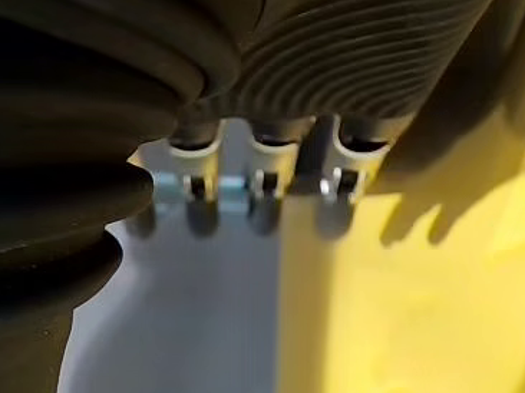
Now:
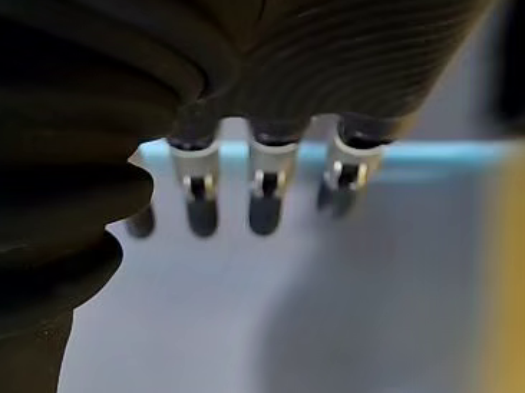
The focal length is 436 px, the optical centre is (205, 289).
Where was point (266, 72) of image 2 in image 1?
on the gripper
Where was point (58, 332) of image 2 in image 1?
on the gripper
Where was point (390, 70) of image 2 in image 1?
on the gripper
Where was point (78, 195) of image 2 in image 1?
on the gripper
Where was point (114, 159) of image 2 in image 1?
on the gripper
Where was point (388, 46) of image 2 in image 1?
on the gripper
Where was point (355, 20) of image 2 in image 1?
on the gripper
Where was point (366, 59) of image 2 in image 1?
on the gripper
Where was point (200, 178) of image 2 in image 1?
on the gripper
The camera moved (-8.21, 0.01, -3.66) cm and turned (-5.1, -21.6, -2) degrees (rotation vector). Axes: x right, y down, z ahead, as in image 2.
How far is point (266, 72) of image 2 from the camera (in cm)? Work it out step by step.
Match in image 1: it moves with the camera, so can't triangulate
Depth by eye ≈ 8.4 cm
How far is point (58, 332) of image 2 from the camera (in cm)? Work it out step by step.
Match in image 1: it moves with the camera, so can't triangulate
Depth by eye ≈ 7.5 cm
